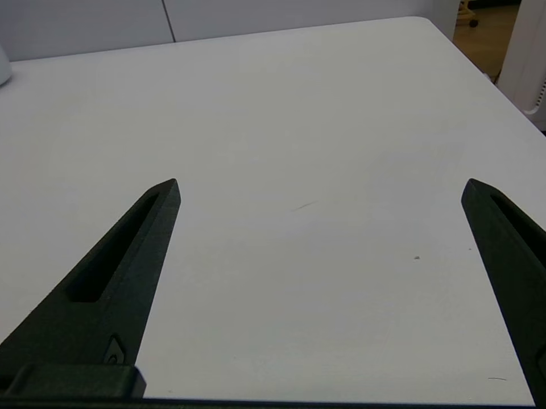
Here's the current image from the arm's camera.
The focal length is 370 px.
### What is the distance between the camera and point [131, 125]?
47.2cm

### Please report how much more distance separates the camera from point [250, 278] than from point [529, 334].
18.8cm

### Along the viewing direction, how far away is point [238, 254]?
29.5cm

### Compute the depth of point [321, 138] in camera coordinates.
40.2cm

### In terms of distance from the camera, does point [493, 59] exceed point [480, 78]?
yes

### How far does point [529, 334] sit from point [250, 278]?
20.6cm

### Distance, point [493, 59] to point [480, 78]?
188.8cm

